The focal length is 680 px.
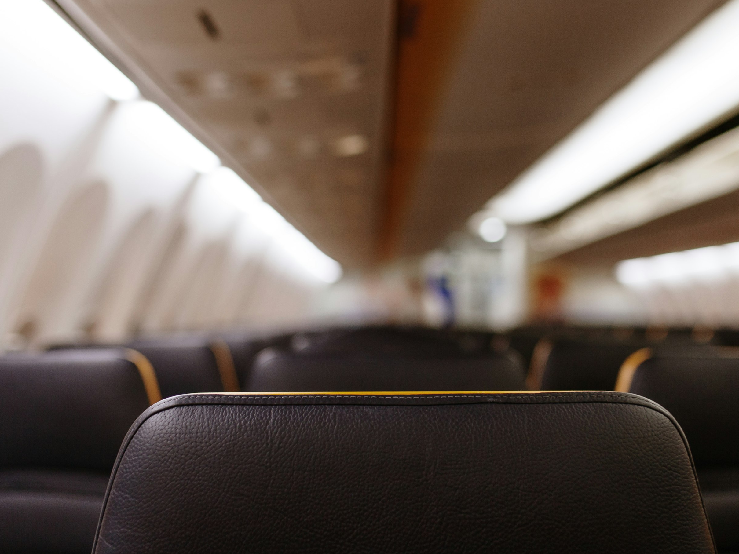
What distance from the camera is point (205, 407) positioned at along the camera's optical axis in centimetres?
91

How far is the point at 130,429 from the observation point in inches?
34.0

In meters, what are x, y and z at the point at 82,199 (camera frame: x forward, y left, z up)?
(5.84, 2.39, 0.65)

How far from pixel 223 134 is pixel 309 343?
6.88ft

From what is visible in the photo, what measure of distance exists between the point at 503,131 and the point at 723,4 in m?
2.87

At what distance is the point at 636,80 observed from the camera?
6.65 metres

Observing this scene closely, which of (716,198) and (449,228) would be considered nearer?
(716,198)

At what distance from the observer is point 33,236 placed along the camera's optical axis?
4.98m

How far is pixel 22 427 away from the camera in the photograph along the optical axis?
1808 mm

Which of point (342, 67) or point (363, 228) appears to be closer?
point (342, 67)

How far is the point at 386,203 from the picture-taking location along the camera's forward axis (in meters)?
12.3

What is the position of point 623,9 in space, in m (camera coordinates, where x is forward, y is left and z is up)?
(4.23, -1.60, 1.68)

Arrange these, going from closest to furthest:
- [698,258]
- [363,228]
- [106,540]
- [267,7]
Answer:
[106,540] → [267,7] → [363,228] → [698,258]

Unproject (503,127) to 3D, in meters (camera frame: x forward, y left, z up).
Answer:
(7.03, -1.40, 1.55)

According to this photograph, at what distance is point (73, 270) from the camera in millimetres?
6076

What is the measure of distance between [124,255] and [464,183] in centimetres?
494

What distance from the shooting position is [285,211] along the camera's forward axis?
11.1 m

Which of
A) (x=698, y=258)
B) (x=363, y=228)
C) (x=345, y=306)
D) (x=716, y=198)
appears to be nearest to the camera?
(x=716, y=198)

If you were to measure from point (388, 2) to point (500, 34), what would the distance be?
4.50 feet

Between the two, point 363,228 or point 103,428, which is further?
point 363,228

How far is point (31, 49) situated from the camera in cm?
403

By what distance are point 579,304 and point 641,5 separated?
2004cm

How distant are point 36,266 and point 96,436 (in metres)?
4.32
